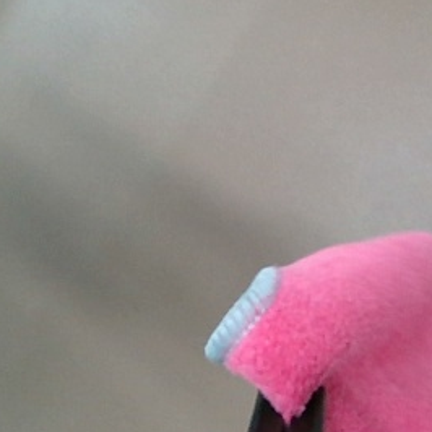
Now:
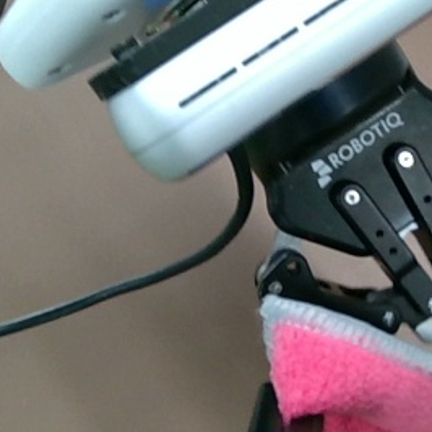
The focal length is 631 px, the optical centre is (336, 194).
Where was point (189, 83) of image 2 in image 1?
moved
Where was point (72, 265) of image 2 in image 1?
[73, 278]
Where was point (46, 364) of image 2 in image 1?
[81, 380]
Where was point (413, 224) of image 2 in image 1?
moved
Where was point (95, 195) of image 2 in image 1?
[72, 203]
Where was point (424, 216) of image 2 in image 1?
moved
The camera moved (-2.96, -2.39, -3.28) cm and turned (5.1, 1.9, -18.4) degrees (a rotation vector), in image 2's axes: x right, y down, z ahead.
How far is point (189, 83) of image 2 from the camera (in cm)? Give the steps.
Same point in image 1: it moved, so can't triangulate
Depth ≈ 17.6 cm
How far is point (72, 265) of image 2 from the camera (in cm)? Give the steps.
Same point in image 1: (73, 278)
Lens distortion: small
Without the rotation = (73, 278) rotated by (-5.1, -1.9, 18.4) degrees = (23, 243)
Disparity in x = 23 - 72 = -49 px
Pixels from centre = 23 - 336 = -313 px
Depth = (focal length * move right - pixels from centre * move ahead) / disparity = (631 * (-2.96) - (-313) * (-3.28)) / (-49) = (-1867.76 - 1026.64) / (-49) = -2894.4 / (-49) = 59.1 cm
